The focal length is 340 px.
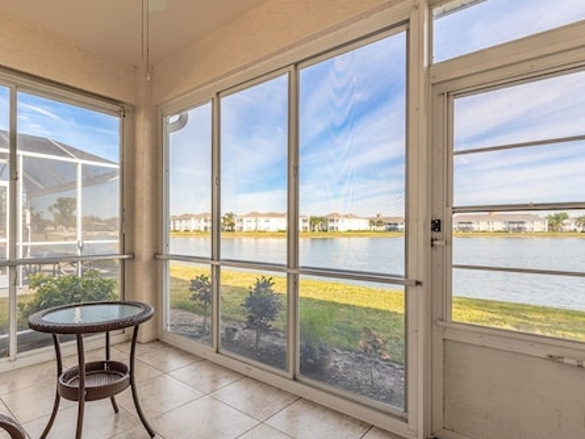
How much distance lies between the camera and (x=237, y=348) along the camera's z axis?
3023 millimetres

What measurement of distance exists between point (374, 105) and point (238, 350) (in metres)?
2.27

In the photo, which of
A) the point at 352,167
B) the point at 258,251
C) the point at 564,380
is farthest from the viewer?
the point at 258,251

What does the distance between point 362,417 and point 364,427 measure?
3.3 inches

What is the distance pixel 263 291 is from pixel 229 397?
861mm

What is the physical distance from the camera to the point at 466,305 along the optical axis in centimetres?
214

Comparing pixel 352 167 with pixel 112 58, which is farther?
pixel 112 58

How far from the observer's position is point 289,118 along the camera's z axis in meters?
2.75

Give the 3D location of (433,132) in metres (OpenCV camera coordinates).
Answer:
(0.82, -0.52, 2.21)

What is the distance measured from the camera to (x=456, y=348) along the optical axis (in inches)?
84.7

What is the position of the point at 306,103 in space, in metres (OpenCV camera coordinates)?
(0.09, -0.88, 2.68)

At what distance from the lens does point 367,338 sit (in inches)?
94.6

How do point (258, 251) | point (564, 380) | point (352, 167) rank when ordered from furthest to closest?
point (258, 251) > point (352, 167) > point (564, 380)

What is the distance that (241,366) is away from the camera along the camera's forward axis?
2888mm

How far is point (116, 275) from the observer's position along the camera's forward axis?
11.5 ft

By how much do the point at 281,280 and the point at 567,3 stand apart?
2.26m

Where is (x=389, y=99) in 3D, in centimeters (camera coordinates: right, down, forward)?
(60, -77, 235)

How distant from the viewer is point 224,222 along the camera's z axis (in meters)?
3.16

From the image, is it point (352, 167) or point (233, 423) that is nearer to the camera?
point (233, 423)

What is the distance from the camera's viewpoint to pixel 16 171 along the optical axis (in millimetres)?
2744

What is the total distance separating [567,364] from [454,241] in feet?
2.50

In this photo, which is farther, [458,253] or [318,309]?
[318,309]

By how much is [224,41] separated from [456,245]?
2455 millimetres
